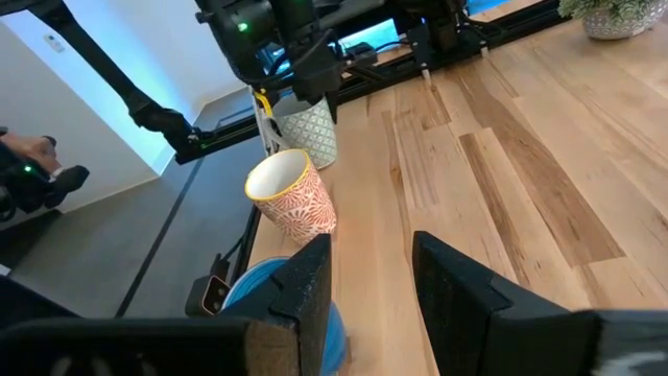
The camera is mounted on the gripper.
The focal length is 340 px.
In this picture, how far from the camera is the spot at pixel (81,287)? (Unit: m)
Around 2.217 m.
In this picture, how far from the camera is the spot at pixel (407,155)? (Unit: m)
Around 0.493 m.
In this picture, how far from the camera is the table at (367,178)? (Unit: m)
Around 0.492 m.
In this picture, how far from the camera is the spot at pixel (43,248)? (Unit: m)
Around 2.928 m.
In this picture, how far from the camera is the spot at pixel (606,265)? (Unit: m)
Around 0.284 m.
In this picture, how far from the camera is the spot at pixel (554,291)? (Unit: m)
Around 0.286 m.
